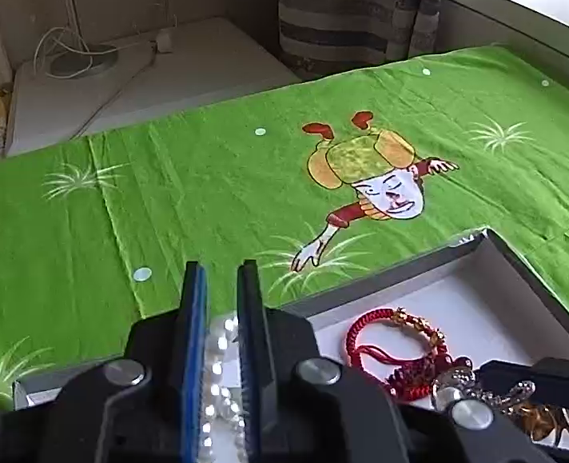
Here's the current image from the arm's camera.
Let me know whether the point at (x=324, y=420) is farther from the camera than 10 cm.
No
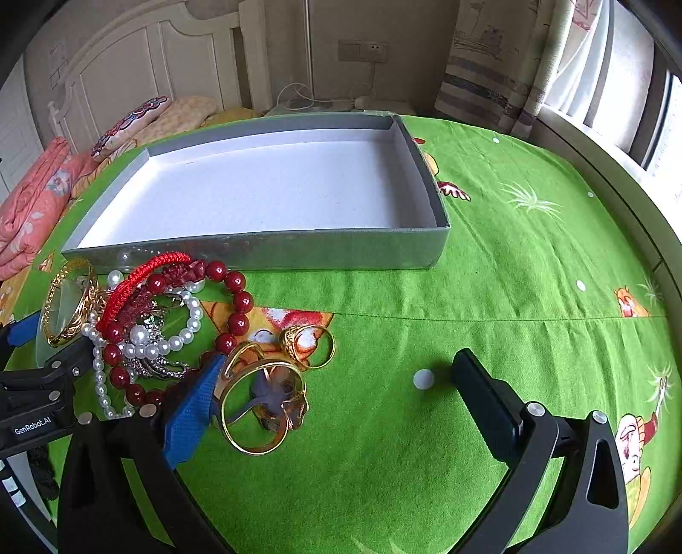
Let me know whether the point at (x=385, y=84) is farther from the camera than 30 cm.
Yes
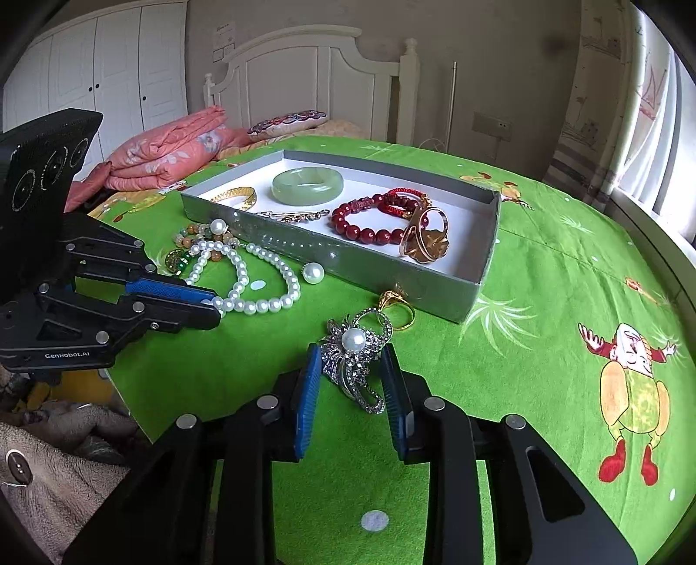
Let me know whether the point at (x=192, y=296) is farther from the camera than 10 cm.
Yes
